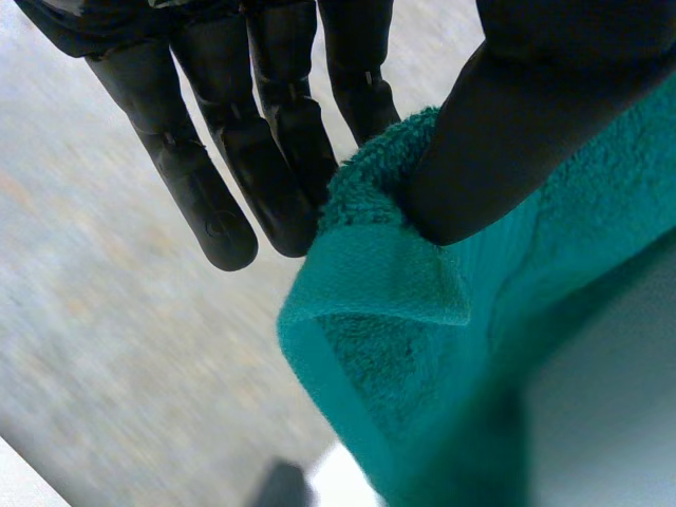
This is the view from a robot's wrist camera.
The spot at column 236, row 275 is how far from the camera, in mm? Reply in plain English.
The spot at column 236, row 275 lies at roughly 620 mm from the camera.
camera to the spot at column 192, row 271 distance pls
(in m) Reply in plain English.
The estimated depth of the spot at column 192, row 271 from the camera is 0.611 m.
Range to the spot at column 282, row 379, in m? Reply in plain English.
Seen from the camera, the spot at column 282, row 379 lies at a depth of 0.619 m.
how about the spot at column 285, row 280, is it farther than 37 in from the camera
no
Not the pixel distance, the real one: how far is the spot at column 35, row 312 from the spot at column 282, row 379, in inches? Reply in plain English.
Measured point to point, the spot at column 35, row 312 and the spot at column 282, row 379 are 14.1 in apart.
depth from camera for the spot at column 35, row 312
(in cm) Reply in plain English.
The distance between the lens and the spot at column 35, row 312 is 57.1 cm.
